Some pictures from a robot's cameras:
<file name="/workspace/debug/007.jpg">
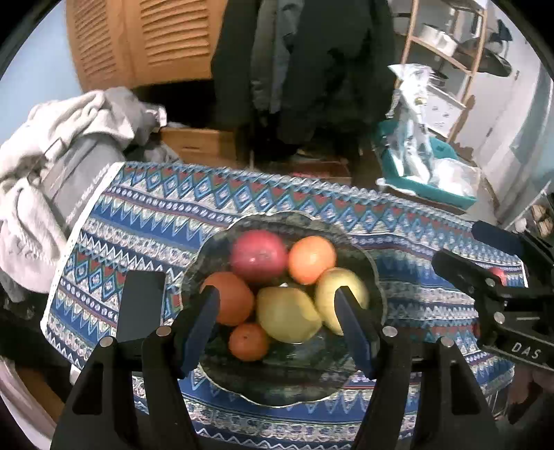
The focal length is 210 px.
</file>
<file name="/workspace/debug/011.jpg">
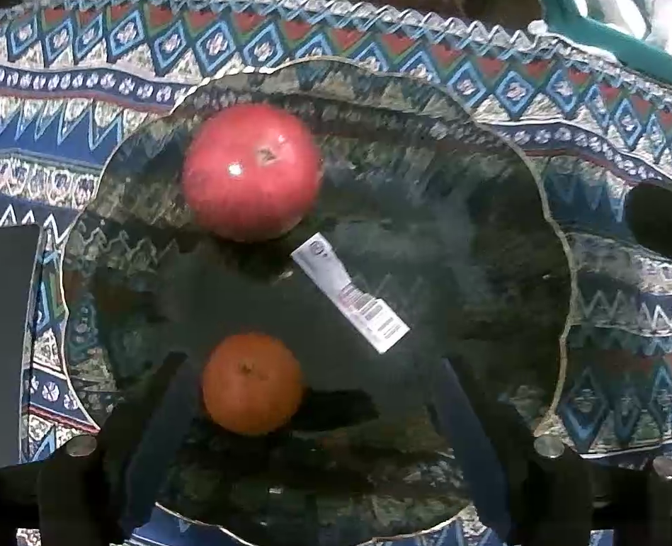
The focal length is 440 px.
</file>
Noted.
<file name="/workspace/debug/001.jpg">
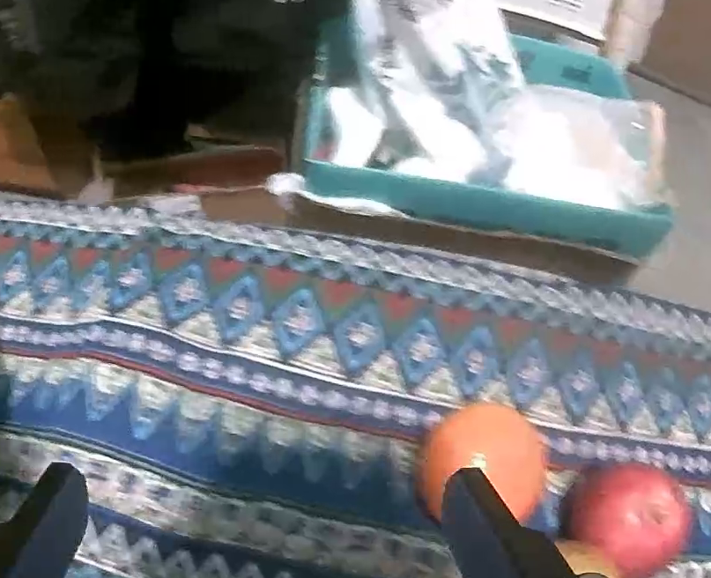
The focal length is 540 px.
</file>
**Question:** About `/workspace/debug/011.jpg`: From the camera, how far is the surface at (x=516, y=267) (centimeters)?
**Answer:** 21.0

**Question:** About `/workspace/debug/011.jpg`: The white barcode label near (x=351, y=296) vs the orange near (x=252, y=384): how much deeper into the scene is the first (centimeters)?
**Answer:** 5.8

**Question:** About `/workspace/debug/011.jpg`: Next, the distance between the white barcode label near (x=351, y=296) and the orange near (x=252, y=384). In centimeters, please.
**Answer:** 7.9

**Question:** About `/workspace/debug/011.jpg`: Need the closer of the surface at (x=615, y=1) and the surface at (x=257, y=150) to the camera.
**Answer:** surface at (x=257, y=150)

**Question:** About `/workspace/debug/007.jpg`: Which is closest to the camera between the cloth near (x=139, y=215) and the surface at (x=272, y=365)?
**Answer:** surface at (x=272, y=365)

